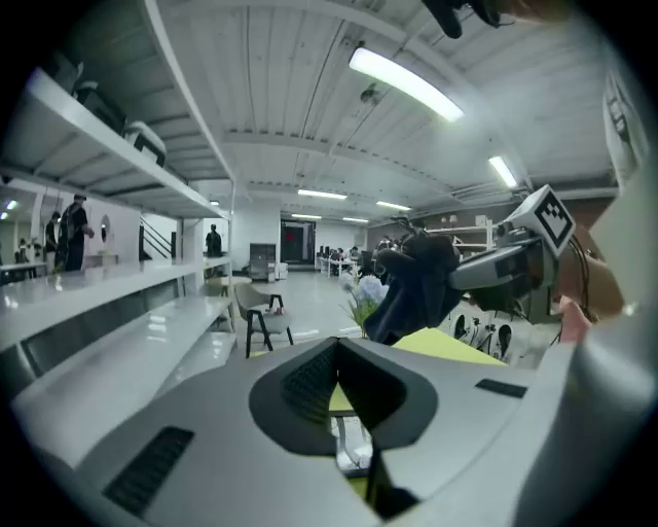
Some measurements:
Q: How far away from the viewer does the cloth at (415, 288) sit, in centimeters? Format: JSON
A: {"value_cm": 17.1}
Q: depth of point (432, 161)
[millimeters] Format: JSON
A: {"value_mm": 2269}
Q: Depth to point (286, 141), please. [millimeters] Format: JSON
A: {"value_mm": 1966}
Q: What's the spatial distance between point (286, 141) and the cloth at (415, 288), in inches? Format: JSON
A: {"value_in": 107.0}
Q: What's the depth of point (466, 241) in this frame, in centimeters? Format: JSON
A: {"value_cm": 321.0}
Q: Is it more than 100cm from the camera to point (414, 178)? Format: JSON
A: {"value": true}
